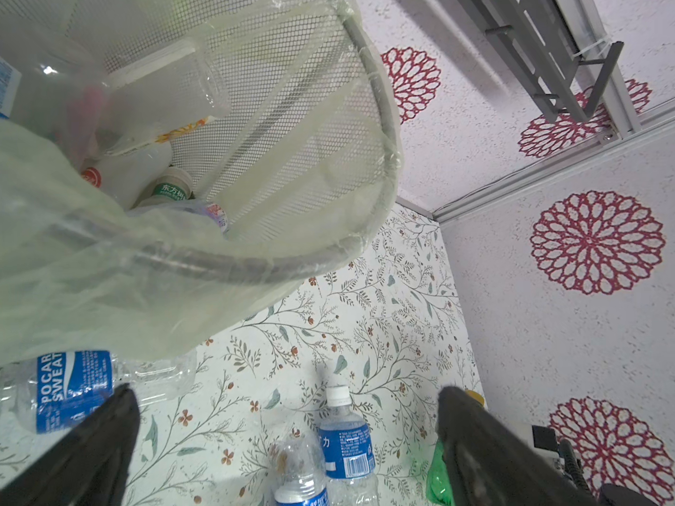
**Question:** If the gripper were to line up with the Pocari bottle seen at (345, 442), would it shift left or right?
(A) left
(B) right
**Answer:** (B) right

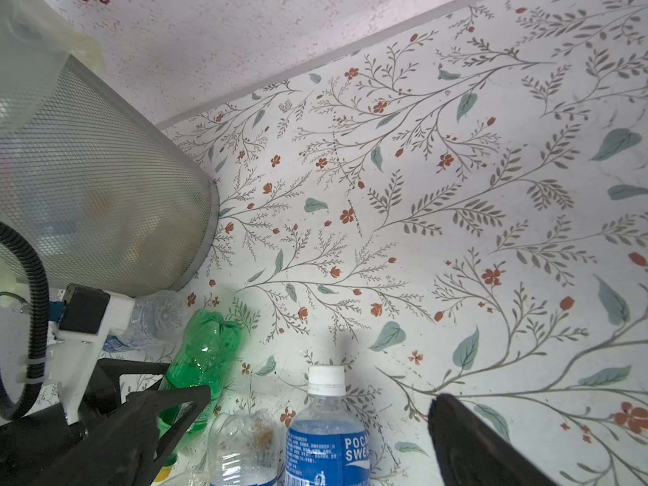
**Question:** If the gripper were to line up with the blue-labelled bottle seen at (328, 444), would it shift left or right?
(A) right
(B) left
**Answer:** (A) right

